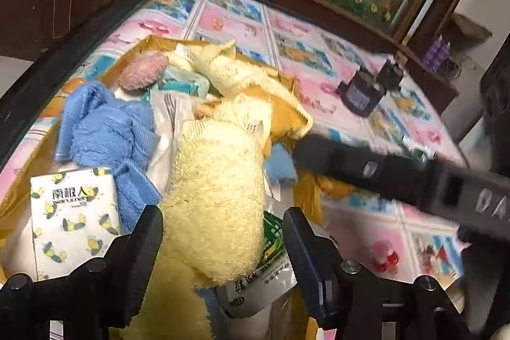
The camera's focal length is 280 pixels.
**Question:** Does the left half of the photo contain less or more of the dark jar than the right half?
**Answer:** less

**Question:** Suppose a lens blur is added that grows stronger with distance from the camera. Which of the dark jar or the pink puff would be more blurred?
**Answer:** the dark jar

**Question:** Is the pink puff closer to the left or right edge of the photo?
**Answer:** left

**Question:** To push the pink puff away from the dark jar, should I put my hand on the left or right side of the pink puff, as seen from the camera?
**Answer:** right

